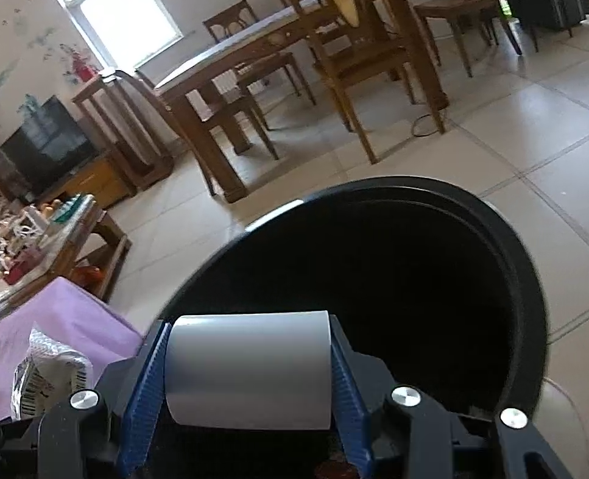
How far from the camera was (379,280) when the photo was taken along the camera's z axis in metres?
0.279

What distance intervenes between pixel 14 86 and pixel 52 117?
702 mm

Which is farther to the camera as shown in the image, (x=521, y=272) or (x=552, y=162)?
(x=552, y=162)

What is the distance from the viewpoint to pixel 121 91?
2.798 meters

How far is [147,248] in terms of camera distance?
2173 mm

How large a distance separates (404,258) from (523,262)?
10.9 centimetres

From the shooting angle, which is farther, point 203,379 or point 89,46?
point 89,46

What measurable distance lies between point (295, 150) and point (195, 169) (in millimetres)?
977

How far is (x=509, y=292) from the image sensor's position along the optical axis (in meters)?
0.154

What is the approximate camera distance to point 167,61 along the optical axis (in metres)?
2.940

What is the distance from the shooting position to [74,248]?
1785mm

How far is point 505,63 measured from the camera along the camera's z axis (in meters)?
1.841

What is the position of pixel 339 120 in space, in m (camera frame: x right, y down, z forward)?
(0.292, -0.735, 2.248)

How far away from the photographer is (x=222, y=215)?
2032 millimetres

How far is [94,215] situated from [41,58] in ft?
6.813

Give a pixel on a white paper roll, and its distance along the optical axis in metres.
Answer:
(248, 368), 0.103 metres

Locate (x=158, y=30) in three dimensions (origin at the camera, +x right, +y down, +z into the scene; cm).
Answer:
(-116.7, -188.8, 282.9)

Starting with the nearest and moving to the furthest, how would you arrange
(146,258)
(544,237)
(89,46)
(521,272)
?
(521,272)
(544,237)
(146,258)
(89,46)

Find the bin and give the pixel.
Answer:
(522, 292)
